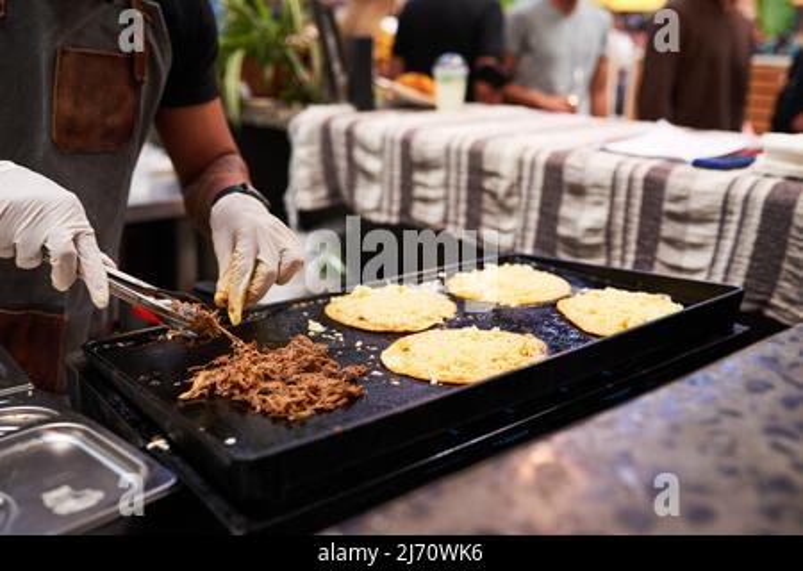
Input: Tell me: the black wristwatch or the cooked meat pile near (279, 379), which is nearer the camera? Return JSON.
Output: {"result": "cooked meat pile"}
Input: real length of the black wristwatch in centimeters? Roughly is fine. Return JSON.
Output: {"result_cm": 7}
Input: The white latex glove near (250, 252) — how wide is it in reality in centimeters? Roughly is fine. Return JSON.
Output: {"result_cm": 10}
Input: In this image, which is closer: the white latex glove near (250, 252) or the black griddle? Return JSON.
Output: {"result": "black griddle"}
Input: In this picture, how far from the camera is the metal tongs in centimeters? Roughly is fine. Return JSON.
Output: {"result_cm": 114}
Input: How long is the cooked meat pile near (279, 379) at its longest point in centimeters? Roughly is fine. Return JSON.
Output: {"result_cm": 17}
